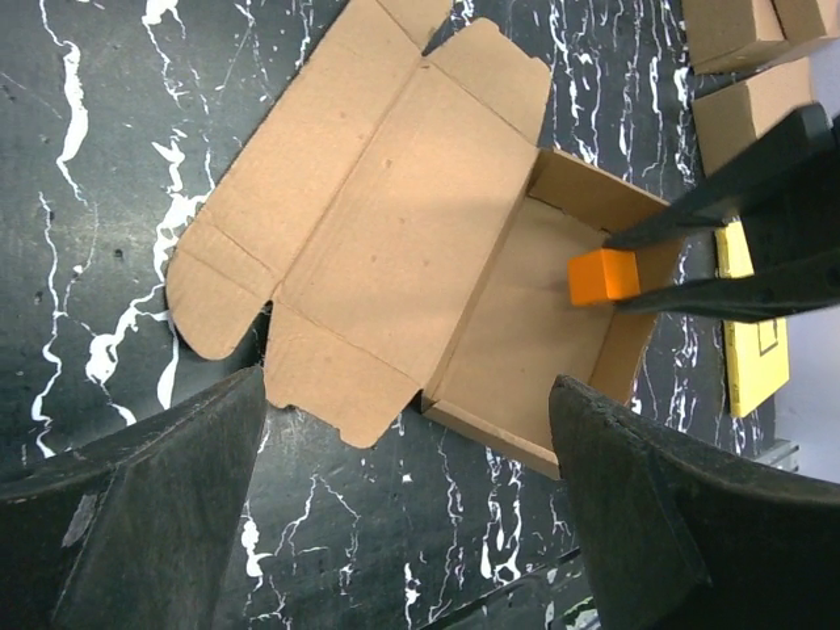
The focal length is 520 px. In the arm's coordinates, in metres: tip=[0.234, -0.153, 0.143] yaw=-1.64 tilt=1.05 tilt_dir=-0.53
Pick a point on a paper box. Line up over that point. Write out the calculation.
Paper box: pixel (391, 209)
Spot straight below the gripper: (260, 362)
Offset right in the image ≈ 0.072 m
Offset up in the image ≈ 0.080 m
Image right, in the arm's axes = (cos(yaw), sin(yaw)) = (cos(-1.64), sin(-1.64)) = (-0.069, -0.998)
Image up, in the arm's axes = (-sin(yaw), cos(yaw)) = (0.998, -0.069)
Move = offset right × image right + offset up × image up = 0.072 × (-0.069, -0.998) + 0.080 × (0.998, -0.069) = (0.075, -0.077) m
New position = tip + move = (0.234, -0.153) + (0.075, -0.077) = (0.309, -0.230) m
Length of the move = √(0.075² + (-0.077)²) = 0.107 m
Already lined up (within 0.02 m)? 0.107 ≥ 0.02, so no
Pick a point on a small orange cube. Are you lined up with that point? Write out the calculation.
Small orange cube: pixel (601, 274)
Spot straight below the gripper: (260, 362)
Offset right in the image ≈ 0.173 m
Offset up in the image ≈ 0.046 m
Image right, in the arm's axes = (cos(yaw), sin(yaw)) = (cos(-1.64), sin(-1.64)) = (-0.069, -0.998)
Image up, in the arm's axes = (-sin(yaw), cos(yaw)) = (0.998, -0.069)
Move = offset right × image right + offset up × image up = 0.173 × (-0.069, -0.998) + 0.046 × (0.998, -0.069) = (0.034, -0.176) m
New position = tip + move = (0.234, -0.153) + (0.034, -0.176) = (0.268, -0.329) m
Length of the move = √(0.034² + (-0.176)²) = 0.179 m
Lined up (within 0.02 m)? 0.179 ≥ 0.02, so no
